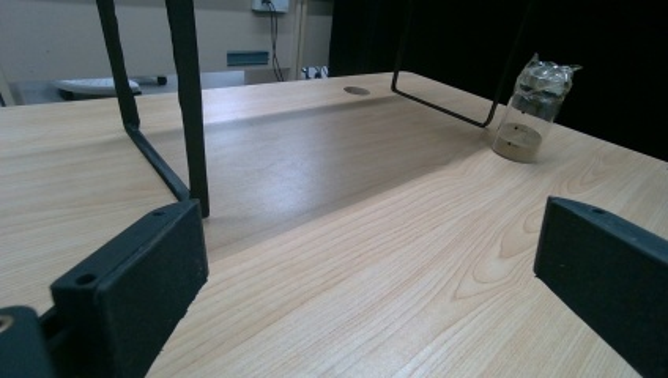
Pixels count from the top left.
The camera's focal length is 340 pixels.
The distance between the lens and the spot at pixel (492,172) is 0.446 metres.
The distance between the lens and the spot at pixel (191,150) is 0.241 metres.
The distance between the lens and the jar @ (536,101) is 0.472 metres.
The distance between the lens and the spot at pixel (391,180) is 0.392 metres.
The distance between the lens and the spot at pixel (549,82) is 0.457 metres.
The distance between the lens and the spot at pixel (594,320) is 0.080 metres.
